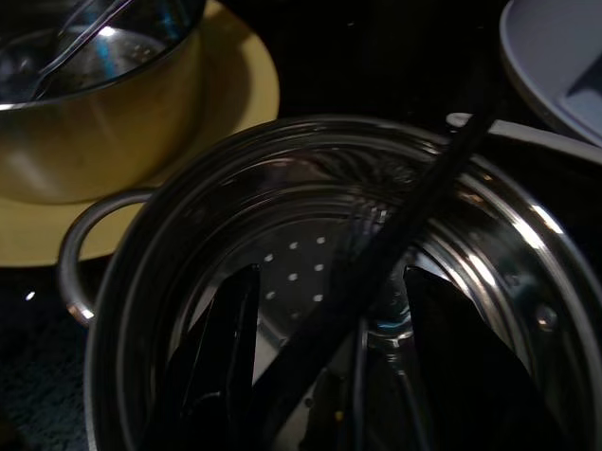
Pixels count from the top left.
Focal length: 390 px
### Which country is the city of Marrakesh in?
Marrakesh is in Morocco.

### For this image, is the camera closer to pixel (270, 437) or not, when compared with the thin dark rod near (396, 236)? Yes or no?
Yes

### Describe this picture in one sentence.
In a dim scene, two dark gripper fingers and a long dark stick are seen over a shiny metal pot or steamer with a holed bottom, with a yellow plate and another metal pot at the upper left.

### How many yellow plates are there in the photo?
Just one

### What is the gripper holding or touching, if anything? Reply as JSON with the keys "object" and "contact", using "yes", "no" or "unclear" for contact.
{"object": "long dark stick", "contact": "unclear"}

